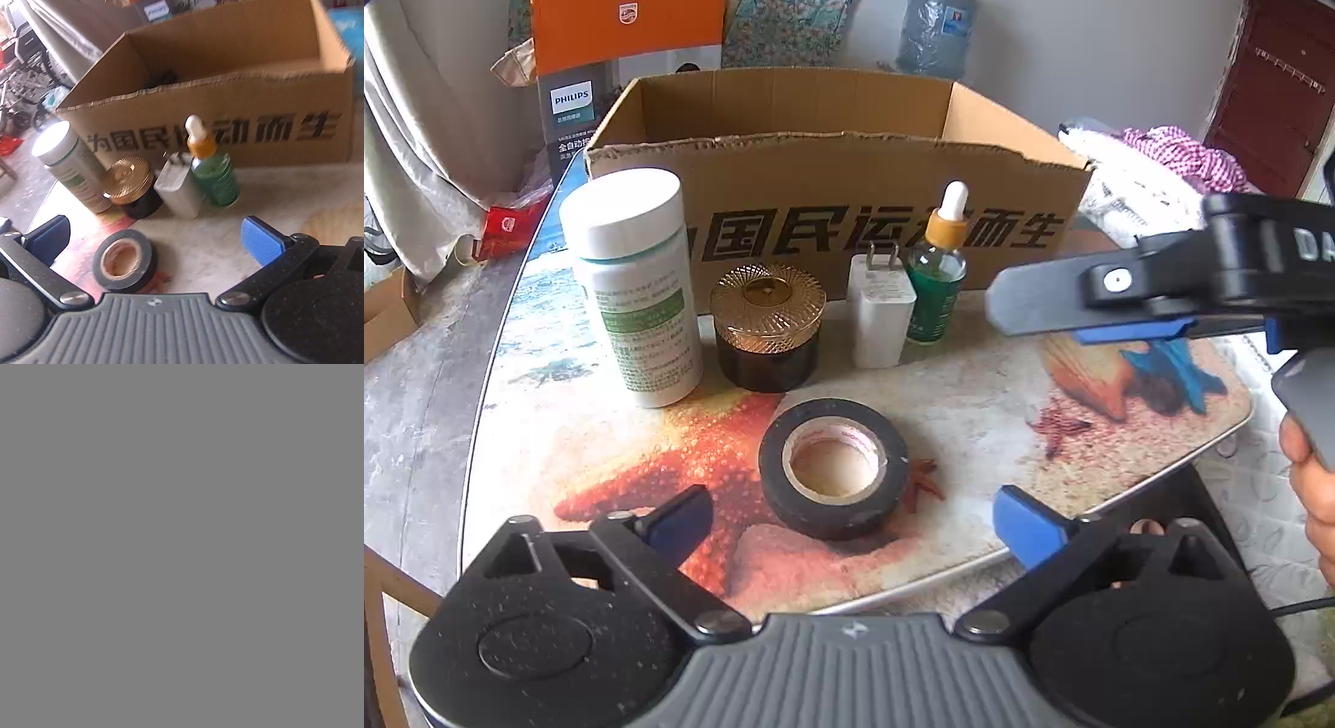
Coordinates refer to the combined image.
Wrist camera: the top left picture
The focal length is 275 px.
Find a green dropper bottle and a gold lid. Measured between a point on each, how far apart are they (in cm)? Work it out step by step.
Green dropper bottle: pixel (211, 169), depth: about 22.9 cm
Gold lid: pixel (132, 187), depth: about 27.4 cm
Difference in the image plane: about 7.3 cm
Depth difference = 27.4 - 22.9 = 4.5 cm
Straight-line distance = sqrt(difference in the image plane^2 + depth difference^2) = sqrt(7.3^2 + 4.5^2) = 8.6 cm
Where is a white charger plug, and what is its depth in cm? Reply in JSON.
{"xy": [178, 190], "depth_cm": 24.0}
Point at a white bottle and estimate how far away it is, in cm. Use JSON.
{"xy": [70, 165], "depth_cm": 28.2}
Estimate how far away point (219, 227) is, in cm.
24.7
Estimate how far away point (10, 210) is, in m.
1.354
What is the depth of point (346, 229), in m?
0.183
